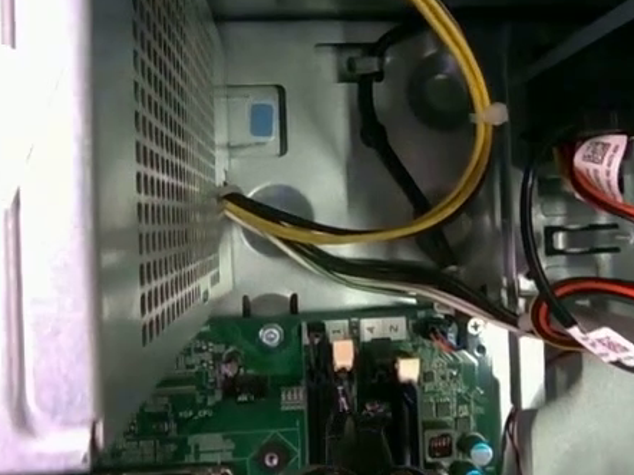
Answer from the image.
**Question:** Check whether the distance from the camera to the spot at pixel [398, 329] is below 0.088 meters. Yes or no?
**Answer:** no

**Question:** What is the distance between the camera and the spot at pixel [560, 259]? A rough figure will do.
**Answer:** 0.21 meters

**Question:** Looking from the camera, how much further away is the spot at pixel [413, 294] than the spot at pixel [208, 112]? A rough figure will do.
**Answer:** 0.05 meters

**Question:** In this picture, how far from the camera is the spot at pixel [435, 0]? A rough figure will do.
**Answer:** 0.13 meters

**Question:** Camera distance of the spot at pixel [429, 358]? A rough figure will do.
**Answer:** 0.20 meters

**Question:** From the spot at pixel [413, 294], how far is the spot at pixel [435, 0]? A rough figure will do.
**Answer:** 0.11 meters

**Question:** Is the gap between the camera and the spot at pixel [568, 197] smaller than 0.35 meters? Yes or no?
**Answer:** yes

